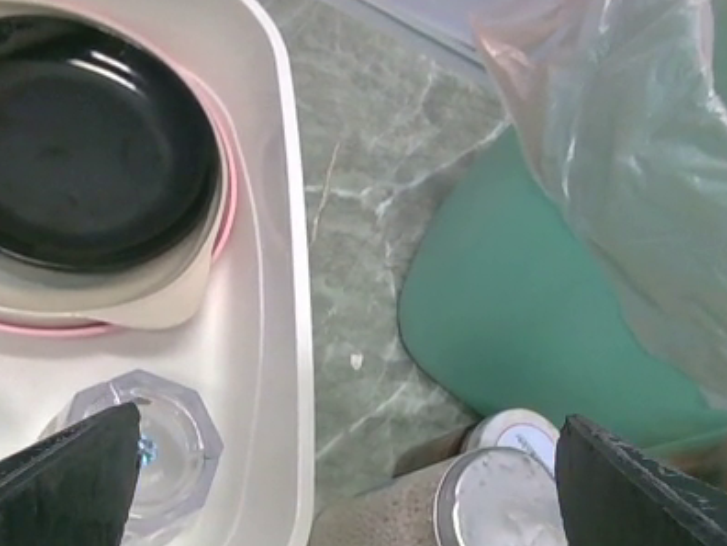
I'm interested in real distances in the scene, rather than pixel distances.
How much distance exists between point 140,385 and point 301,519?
0.09 metres

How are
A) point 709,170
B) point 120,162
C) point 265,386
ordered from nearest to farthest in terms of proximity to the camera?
point 709,170 < point 265,386 < point 120,162

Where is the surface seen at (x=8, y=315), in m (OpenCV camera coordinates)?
(-0.167, 0.020, 0.337)

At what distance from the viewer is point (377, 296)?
0.47 metres

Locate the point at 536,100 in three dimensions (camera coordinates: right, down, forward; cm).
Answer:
(8.1, -8.0, 34.1)

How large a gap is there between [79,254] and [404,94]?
28.8cm

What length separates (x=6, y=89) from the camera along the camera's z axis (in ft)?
1.24

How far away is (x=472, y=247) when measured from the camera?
0.39 meters

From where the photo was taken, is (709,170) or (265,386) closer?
(709,170)

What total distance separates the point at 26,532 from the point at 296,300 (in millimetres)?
254

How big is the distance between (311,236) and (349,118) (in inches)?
4.09

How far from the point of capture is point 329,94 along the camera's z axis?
1.721ft

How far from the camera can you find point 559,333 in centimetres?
36.1

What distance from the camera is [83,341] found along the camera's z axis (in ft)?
1.23

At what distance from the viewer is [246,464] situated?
1.197 feet

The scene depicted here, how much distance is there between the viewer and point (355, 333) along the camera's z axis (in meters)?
0.46

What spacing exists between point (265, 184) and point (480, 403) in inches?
7.38

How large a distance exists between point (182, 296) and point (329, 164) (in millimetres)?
170

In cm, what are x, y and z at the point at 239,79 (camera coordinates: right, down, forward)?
(-7.3, -11.3, 43.8)

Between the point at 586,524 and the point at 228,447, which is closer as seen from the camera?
the point at 586,524

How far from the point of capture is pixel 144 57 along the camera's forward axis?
1.354 feet

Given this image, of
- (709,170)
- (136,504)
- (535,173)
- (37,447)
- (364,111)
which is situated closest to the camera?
(37,447)
